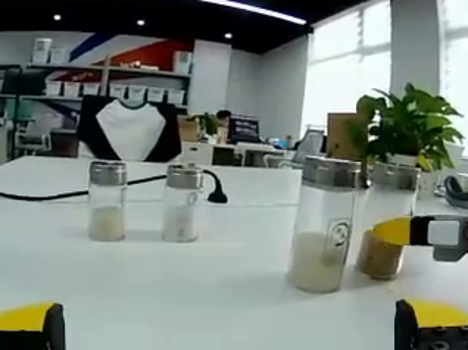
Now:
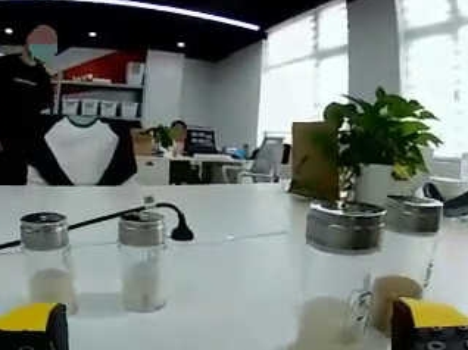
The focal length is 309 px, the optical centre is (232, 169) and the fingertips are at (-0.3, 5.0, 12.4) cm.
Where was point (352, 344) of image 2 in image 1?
[333, 266]
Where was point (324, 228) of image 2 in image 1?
[314, 170]
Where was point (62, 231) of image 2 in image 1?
[123, 173]
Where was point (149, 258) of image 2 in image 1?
[188, 202]
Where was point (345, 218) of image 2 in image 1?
[330, 162]
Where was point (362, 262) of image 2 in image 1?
[342, 198]
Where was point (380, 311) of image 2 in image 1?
[366, 255]
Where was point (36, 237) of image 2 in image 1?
[102, 175]
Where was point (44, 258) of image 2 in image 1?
[105, 196]
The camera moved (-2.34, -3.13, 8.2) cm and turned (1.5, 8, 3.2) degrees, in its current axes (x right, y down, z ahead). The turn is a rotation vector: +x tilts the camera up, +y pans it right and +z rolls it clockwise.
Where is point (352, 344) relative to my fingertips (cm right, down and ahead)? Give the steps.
In image 1: (333, 266)
Lens distortion: too large to triangulate
Depth ≈ 17.7 cm
Right of the camera ≈ 8.3 cm
Down from the camera ≈ 12.1 cm
From the fingertips = (right, down, depth) − fingertips = (8.3, 12.1, 17.7) − (-0.3, 5.0, 12.4) = (8.6, 7.1, 5.3) cm
Would closing now pinch that exact spot? no
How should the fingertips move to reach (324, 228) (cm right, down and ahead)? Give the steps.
In image 1: (314, 170)
Lens distortion: small
Corrected for the turn = (314, 170) rotated by (-1.5, -8, -3.2) degrees = (269, 175)
Shift in x = 269 − 324 = -55 px
Pixels from centre = 269 − 232 = 37 px
Depth = (focal length × move right − pixels from centre × move ahead) / shift = (309 × (-2.34) − 37 × 8.2) / (-55) = (-723.06 − 303.4) / (-55) = -1026.46 / (-55) = 18.7 cm
Right of the camera ≈ 5.8 cm
Down from the camera ≈ 3.7 cm
From the fingertips = (right, down, depth) − fingertips = (5.8, 3.7, 18.7) − (-0.3, 5.0, 12.4) = (6.1, -1.3, 6.3) cm
Would closing now pinch that exact spot? no
